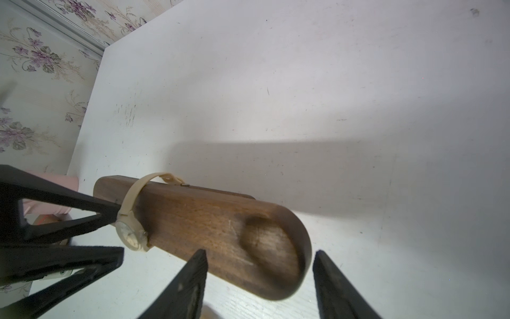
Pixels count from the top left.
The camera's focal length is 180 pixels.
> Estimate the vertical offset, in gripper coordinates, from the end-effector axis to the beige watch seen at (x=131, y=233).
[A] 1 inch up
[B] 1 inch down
B
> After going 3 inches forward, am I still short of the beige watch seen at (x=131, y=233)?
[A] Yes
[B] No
B
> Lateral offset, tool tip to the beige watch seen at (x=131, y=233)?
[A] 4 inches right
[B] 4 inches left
B
